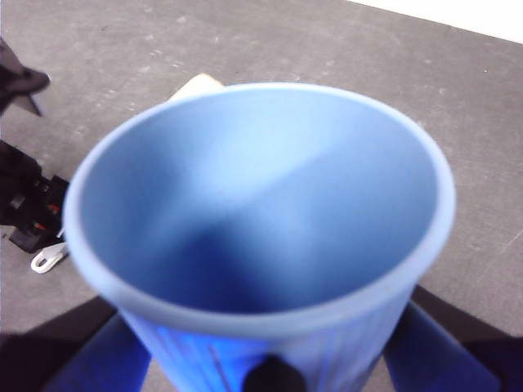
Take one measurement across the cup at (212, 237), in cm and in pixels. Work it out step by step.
Physical span ≈ 6.4 cm
Edge pixels: (67, 237), (446, 237)
Apparent span = 446 - 67 = 379 px
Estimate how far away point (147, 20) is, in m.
0.593
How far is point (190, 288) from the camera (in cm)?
11.7
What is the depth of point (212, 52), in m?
0.552
